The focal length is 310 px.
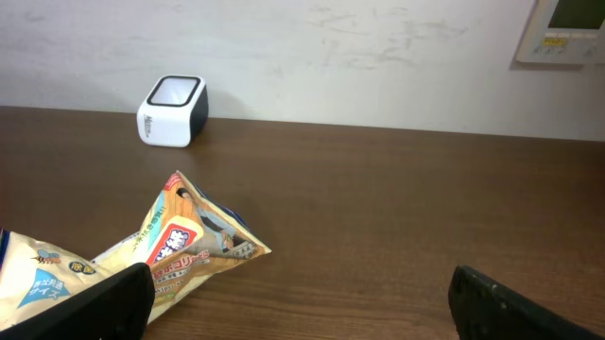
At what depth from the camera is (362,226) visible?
1.182 feet

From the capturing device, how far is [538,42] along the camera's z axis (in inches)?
20.18

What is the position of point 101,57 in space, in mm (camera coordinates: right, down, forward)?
(-383, -216, 587)

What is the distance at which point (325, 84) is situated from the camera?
1.906 ft

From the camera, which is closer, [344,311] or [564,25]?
[344,311]

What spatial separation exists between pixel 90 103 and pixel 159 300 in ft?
1.863

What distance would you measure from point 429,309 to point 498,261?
11.1 centimetres

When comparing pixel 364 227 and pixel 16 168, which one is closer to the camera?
pixel 364 227

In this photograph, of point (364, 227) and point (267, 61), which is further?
point (267, 61)

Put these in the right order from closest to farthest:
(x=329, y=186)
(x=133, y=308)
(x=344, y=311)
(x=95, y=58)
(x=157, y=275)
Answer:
1. (x=133, y=308)
2. (x=157, y=275)
3. (x=344, y=311)
4. (x=329, y=186)
5. (x=95, y=58)

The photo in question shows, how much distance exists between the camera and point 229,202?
39.1 centimetres

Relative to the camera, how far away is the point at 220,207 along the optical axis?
297 millimetres

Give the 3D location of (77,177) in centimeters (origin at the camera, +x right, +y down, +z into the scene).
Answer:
(-31.2, 1.2, 42.7)

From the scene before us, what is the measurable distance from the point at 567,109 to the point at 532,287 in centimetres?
45.2

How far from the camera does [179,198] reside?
11.00 inches

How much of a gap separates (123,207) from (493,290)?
0.400 m

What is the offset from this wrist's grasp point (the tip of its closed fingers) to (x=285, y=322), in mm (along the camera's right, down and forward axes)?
(-11, 93, 160)

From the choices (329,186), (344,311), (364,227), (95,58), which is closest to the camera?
(344,311)

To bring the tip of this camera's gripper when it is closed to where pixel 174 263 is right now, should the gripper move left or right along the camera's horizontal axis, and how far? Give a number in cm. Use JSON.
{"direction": "left", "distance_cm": 9.9}

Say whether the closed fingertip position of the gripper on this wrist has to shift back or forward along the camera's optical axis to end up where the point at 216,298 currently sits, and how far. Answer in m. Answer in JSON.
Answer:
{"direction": "forward", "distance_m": 0.176}

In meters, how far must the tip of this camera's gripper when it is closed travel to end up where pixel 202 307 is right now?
0.206

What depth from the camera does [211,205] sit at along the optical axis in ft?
0.953

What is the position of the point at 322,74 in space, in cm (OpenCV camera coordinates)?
(4.3, -17.6, 57.1)

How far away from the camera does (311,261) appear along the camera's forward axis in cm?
31.2

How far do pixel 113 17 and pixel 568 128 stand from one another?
88.0 cm

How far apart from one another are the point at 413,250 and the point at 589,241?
0.707 ft

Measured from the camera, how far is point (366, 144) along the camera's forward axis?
0.548m
